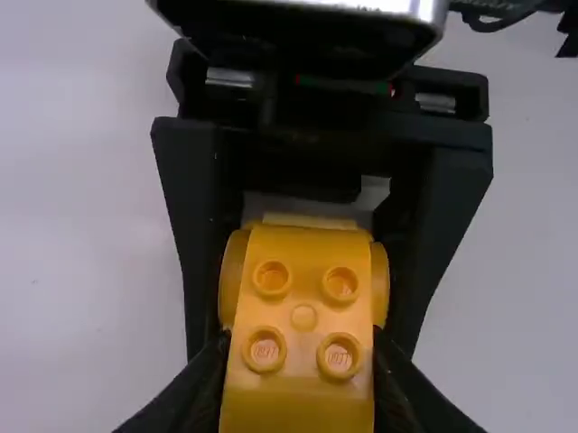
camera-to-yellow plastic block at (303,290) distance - 8.6 cm.
